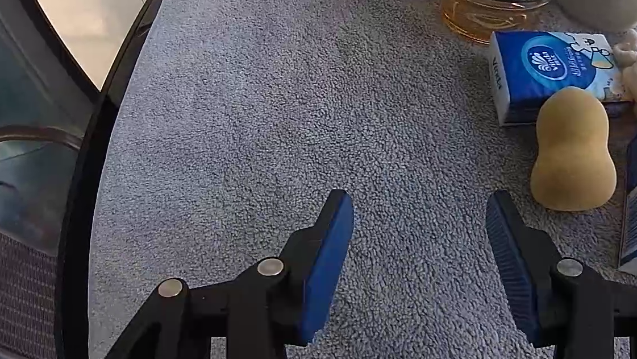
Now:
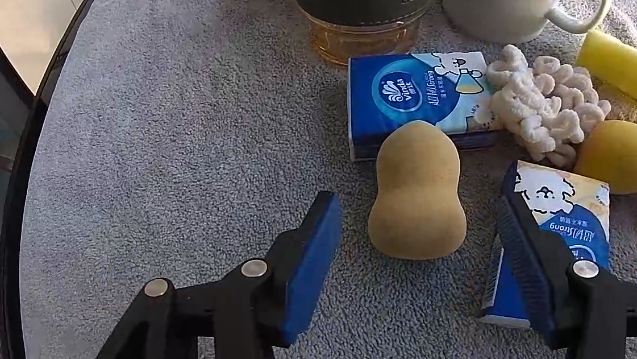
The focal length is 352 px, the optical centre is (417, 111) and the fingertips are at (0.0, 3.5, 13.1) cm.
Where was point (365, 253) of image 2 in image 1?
[520, 210]
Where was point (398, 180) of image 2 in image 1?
[562, 138]
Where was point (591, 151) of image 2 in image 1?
out of view
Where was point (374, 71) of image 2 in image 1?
[521, 43]
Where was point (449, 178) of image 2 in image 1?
[603, 138]
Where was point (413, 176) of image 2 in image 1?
[574, 134]
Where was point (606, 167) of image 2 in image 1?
out of view
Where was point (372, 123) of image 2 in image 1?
[527, 89]
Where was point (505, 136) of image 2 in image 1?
[631, 108]
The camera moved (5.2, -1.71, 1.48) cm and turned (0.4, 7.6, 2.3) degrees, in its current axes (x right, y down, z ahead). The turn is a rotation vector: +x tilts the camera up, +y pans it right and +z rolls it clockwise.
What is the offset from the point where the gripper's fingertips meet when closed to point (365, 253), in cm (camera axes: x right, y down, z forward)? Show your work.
Match in image 1: (520, 210)
Lens distortion: too large to triangulate
Estimated depth ~ 14.7 cm
Right of the camera ~ -2.3 cm
Down from the camera ~ 6.4 cm
Offset = (right, down, depth) - fingertips = (-2.3, 6.4, 14.7) - (0.0, 3.5, 13.1) = (-2.3, 2.9, 1.6) cm
Between the fingers? no
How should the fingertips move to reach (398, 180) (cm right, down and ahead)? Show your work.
Match in image 1: (562, 138)
Lens distortion: too large to triangulate
Estimated depth ~ 13.4 cm
Right of the camera = (x - centre x) * depth / focal length = (398 - 417) * 13.4 / 352 = -0.7 cm
Down from the camera = (y - centre y) * depth / focal length = (180 - 111) * 13.4 / 352 = 2.6 cm
Offset = (right, down, depth) - fingertips = (-0.7, 2.6, 13.4) - (0.0, 3.5, 13.1) = (-0.7, -0.9, 0.3) cm
Between the fingers? maybe
